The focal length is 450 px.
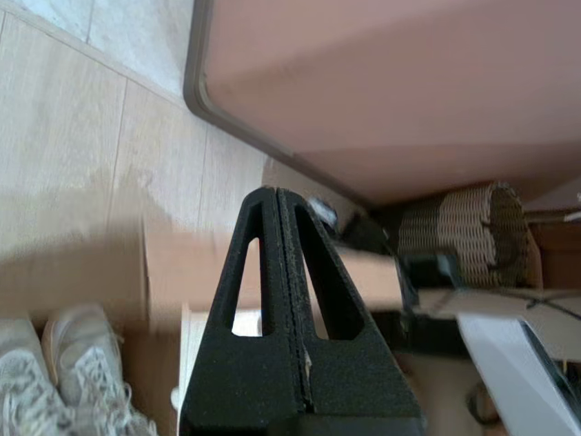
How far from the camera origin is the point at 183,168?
865 mm

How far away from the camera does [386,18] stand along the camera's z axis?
2.223 ft

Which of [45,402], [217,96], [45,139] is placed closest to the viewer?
[45,402]

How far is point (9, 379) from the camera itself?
44.9cm

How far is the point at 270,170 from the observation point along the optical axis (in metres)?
1.123

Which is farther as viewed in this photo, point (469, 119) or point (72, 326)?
point (469, 119)

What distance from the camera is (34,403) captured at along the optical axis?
45.3cm

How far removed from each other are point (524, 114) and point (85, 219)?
75.8 cm

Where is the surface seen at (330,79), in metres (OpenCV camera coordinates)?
(0.066, -0.236, 0.786)

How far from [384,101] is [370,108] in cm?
2.7

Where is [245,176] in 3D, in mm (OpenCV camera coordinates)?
(-108, -96, 1039)

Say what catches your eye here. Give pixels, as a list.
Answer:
- box (98,276)

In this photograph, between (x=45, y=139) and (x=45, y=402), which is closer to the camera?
(x=45, y=402)

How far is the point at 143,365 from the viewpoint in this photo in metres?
0.634

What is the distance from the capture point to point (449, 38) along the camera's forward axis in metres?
0.685

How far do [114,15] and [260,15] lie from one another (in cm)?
26.7

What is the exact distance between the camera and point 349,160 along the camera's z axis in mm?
1027

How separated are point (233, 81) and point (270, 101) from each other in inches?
3.19
